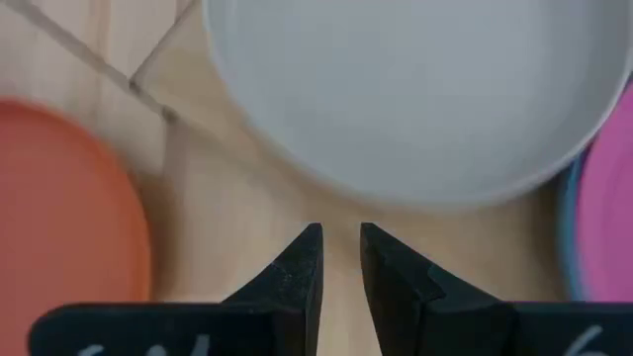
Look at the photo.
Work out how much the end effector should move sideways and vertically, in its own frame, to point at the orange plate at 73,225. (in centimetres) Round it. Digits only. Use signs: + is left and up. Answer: 16, -4
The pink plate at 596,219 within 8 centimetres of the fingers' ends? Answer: Nope
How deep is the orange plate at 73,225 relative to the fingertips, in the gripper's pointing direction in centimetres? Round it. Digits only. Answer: 8
